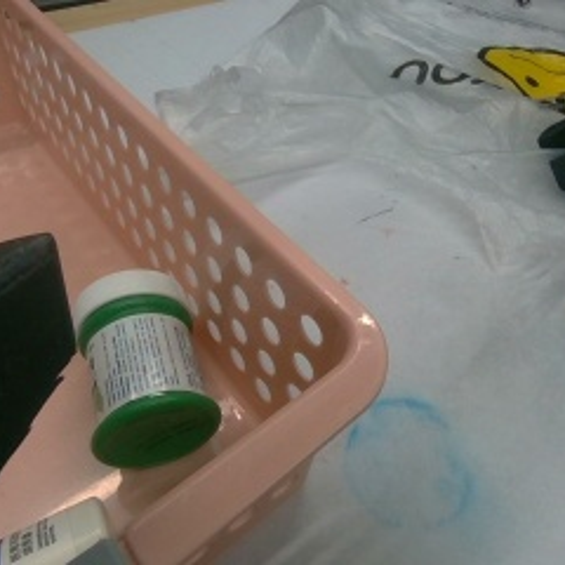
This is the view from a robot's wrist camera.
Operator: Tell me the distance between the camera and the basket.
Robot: 13.5 cm
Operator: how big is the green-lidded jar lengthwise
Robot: 6.6 cm
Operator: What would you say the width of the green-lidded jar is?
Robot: 3.2 cm
